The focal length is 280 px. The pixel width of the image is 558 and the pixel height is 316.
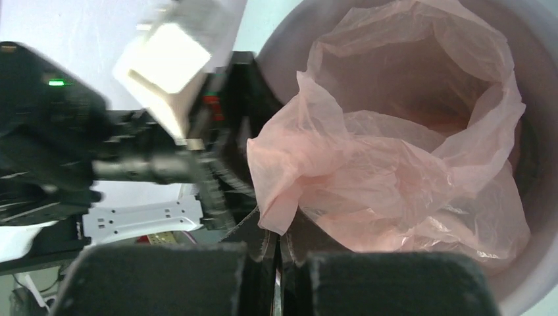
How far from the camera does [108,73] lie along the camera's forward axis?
63.7 cm

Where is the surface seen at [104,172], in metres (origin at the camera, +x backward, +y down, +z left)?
(-0.206, 0.011, 0.129)

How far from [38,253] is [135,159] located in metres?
0.32

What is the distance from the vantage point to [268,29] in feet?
2.09

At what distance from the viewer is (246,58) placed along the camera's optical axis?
8.16 inches

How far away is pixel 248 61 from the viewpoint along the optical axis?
8.08 inches

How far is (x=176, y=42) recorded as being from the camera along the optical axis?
13.6cm

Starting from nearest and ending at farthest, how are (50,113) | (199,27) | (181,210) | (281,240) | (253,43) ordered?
(281,240) → (199,27) → (50,113) → (181,210) → (253,43)

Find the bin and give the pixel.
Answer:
(526, 289)

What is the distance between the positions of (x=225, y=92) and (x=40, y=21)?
57.4 cm

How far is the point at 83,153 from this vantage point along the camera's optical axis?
0.609ft

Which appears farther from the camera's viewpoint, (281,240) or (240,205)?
(240,205)

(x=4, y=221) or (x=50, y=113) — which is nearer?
(x=50, y=113)

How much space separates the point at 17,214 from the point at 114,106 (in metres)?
0.55

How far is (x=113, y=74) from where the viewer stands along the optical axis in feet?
2.11

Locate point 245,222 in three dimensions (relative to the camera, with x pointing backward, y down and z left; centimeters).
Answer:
(-9.4, 2.1, 1.2)

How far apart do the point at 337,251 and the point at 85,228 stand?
1.595 ft

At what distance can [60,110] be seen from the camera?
0.16 metres
